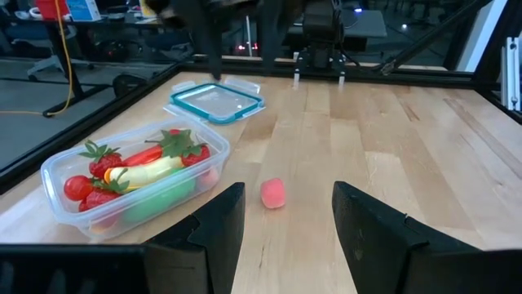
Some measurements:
> If the photo is rotated 90 degrees clockwise, which ends up farther right: the tupperware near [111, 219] or the strawberry near [196, 153]?
the strawberry
> If this image is rotated 90 degrees counterclockwise, would the tupperware end up above or below the gripper?
below
> After turning the image a quarter turn clockwise, would the small red fruit near [78, 188] sit above or below the pink ball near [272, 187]?
above
> If you stood in front of the camera looking at it, would the small red fruit near [78, 188] be on your right?
yes
> If the picture were mirrored vertically, on which side of the tupperware would the pink ball show up, right or left?
right
